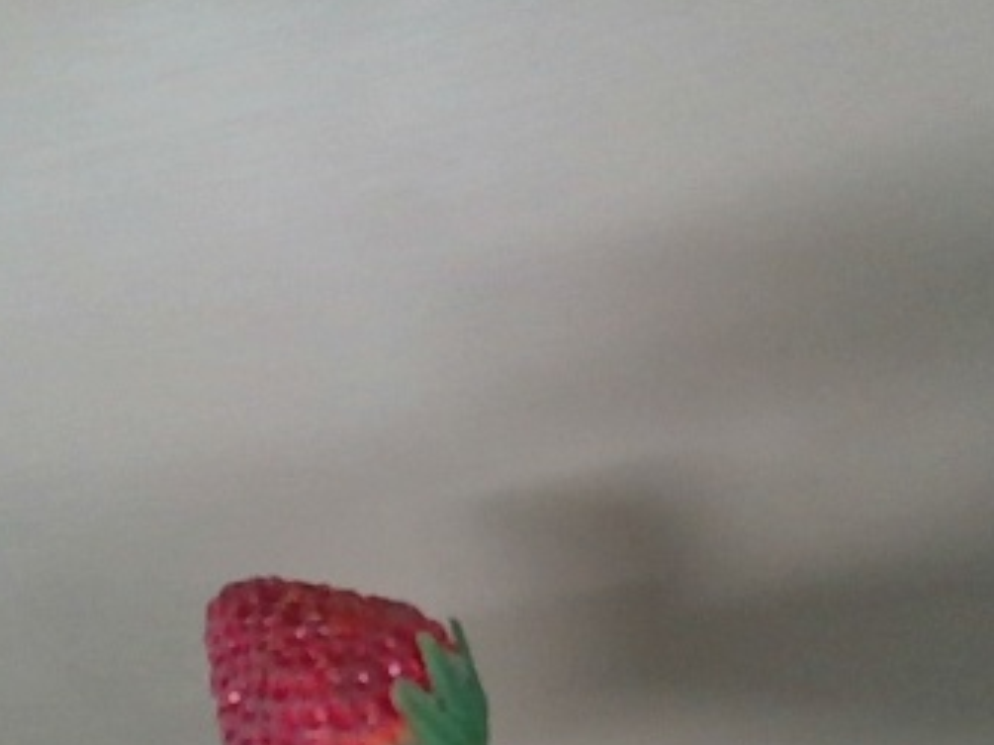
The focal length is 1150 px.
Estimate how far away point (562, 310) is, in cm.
21.8
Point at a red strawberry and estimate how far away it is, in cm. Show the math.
Position in the image: (354, 710)
Endpoints: (221, 722), (485, 722)
Apparent size = 485 − 221 = 264 px
Actual size ≈ 3.4 cm
Depth = focal length × actual size / apparent size = 1150 × 3.4 / 264 = 14.8 cm
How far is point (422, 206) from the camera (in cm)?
21.9
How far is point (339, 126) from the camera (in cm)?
21.9
